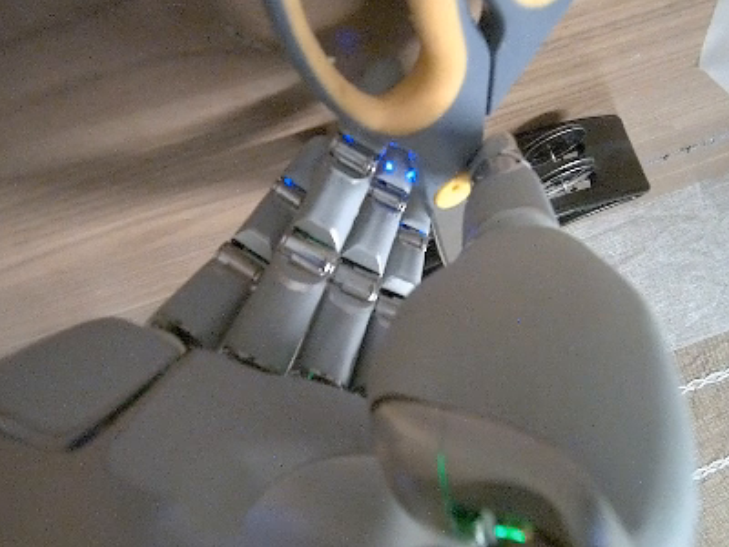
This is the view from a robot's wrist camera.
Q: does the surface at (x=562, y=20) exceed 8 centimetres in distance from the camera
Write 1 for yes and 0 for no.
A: 1
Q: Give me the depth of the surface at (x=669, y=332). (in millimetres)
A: about 634 millimetres
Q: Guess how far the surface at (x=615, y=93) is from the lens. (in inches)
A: about 8.7 inches
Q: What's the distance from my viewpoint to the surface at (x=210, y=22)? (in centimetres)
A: about 9.9 centimetres
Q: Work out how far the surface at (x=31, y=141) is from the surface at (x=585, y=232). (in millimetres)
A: about 724 millimetres
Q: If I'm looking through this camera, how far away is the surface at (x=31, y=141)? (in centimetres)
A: about 11.6 centimetres
